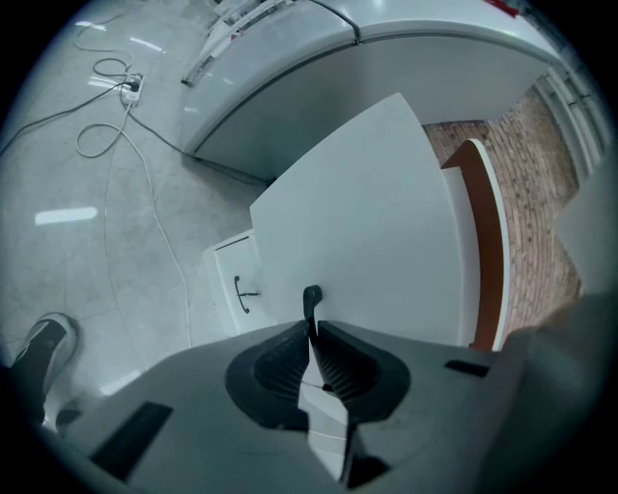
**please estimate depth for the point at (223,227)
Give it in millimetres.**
About 541 millimetres.

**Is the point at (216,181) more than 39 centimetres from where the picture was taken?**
Yes.

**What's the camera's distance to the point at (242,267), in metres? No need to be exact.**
About 0.37 metres.

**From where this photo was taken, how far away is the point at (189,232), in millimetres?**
About 414 millimetres.

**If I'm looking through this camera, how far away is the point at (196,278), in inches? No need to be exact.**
About 16 inches.

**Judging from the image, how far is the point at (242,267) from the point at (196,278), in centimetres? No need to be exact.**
About 21 centimetres.

